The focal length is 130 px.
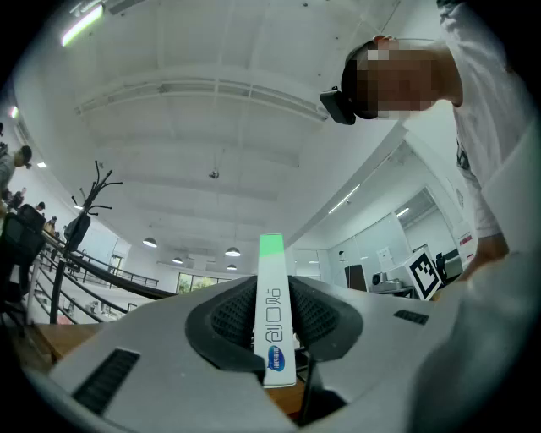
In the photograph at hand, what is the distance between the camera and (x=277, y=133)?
2660 millimetres

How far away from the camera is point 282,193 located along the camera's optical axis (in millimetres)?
4083

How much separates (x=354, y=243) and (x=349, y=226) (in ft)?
2.101

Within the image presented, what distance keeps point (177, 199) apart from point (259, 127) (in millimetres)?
4020

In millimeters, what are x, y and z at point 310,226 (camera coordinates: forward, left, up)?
(2563, -821, -210)

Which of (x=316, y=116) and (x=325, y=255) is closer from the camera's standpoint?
(x=316, y=116)

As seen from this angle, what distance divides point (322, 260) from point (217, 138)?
18.106 feet

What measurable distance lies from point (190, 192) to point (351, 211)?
18.558 feet

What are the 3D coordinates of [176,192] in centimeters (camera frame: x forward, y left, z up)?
(401.1, 345.5, 86.8)

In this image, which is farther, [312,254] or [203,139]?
[312,254]

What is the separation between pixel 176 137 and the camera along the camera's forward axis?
2447mm

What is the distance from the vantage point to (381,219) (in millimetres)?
3008

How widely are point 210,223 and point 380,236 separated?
21.415 feet

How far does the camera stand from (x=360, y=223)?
363.8 centimetres

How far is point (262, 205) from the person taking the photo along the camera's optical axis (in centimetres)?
492.2

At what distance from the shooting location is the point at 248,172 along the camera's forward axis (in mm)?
3600

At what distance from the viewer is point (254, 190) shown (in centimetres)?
428.5

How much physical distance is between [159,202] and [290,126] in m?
5.522

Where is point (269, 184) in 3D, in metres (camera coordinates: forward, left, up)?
(4.072, 0.052, 1.019)

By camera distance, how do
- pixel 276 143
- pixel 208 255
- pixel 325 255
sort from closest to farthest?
1. pixel 276 143
2. pixel 325 255
3. pixel 208 255

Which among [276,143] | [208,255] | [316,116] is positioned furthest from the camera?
[208,255]

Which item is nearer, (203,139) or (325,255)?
(203,139)

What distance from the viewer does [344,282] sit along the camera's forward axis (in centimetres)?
385.9
